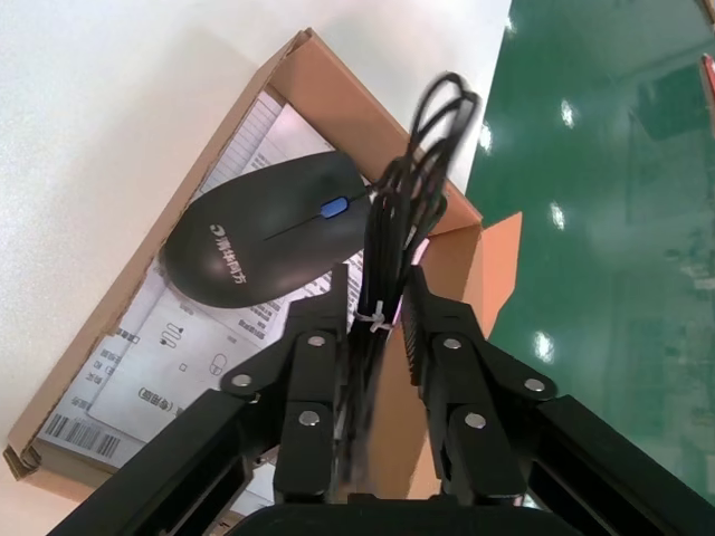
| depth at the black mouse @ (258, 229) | 8.7 inches. |
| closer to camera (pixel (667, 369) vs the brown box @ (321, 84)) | The brown box @ (321, 84). |
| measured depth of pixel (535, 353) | 70.4 inches. |
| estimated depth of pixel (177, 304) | 9.3 inches. |
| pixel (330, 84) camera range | 10.6 inches. |
